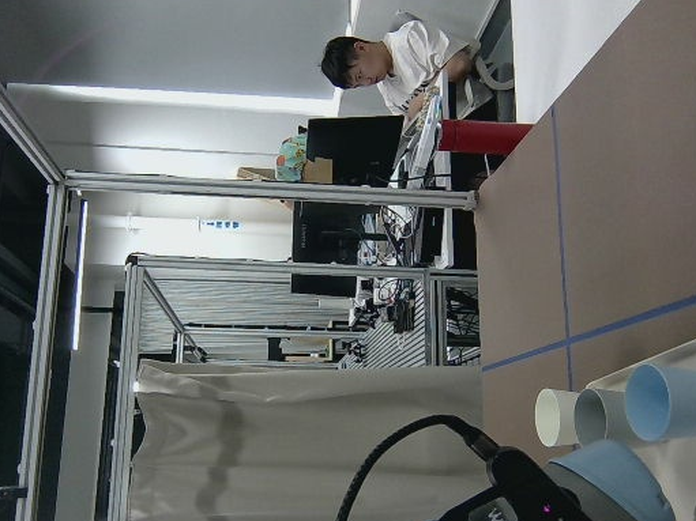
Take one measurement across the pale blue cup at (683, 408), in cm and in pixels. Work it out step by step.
True size: about 6.5 cm
Endpoints: (683, 369), (683, 435)
Apparent size = 435 - 369 = 66 px
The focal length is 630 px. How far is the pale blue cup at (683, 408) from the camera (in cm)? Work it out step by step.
Depth = focal length * true size / apparent size = 630 * 6.5 / 66 = 62.0 cm
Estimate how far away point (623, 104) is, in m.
0.833
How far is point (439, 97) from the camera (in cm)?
213.6
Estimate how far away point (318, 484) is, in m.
1.841
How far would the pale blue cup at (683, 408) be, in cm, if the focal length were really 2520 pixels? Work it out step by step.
Depth = focal length * true size / apparent size = 2520 * 6.5 / 66 = 248.2 cm
